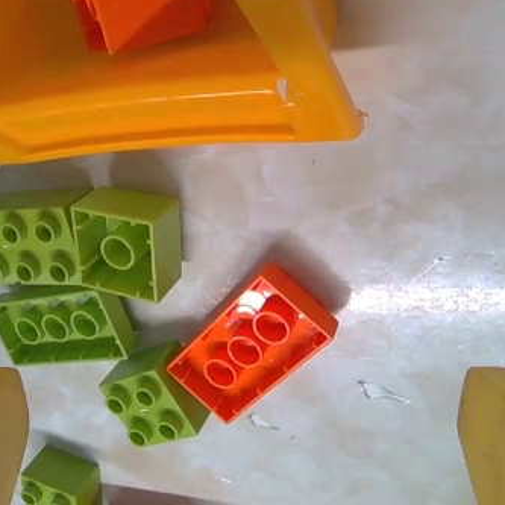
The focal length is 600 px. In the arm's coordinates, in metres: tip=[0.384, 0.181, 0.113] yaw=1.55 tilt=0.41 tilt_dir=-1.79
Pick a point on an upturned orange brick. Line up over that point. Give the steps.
Upturned orange brick: pixel (254, 345)
Where the gripper would land: (374, 174)
Error right in the picture ≈ -0.034 m
Error up in the picture ≈ -0.064 m
Picture right, in the arm's axes = (cos(yaw), sin(yaw)) = (cos(1.55), sin(1.55)) = (0.021, 1.000)
Picture up, in the arm's axes = (-sin(yaw), cos(yaw)) = (-1.000, 0.021)
Move = error right × picture right + error up × picture up = -0.034 × (0.021, 1.000) + (-0.064) × (-1.000, 0.021) = (0.063, -0.035) m
New position = tip + move = (0.384, 0.181) + (0.063, -0.035) = (0.447, 0.146) m
Length of the move = √(0.063² + (-0.035)²) = 0.072 m
Lined up already (within 0.02 m)? 0.072 ≥ 0.02, so no
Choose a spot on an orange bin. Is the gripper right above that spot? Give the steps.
Orange bin: pixel (59, 91)
Where the gripper would land: (374, 174)
Error right in the picture ≈ -0.079 m
Error up in the picture ≈ 0.028 m
Picture right, in the arm's axes = (cos(yaw), sin(yaw)) = (cos(1.55), sin(1.55)) = (0.021, 1.000)
Picture up, in the arm's axes = (-sin(yaw), cos(yaw)) = (-1.000, 0.021)
Move = error right × picture right + error up × picture up = -0.079 × (0.021, 1.000) + 0.028 × (-1.000, 0.021) = (-0.030, -0.078) m
New position = tip + move = (0.384, 0.181) + (-0.030, -0.078) = (0.354, 0.103) m
Length of the move = √((-0.030)² + (-0.078)²) = 0.084 m
Lined up (within 0.02 m)? 0.084 ≥ 0.02, so no
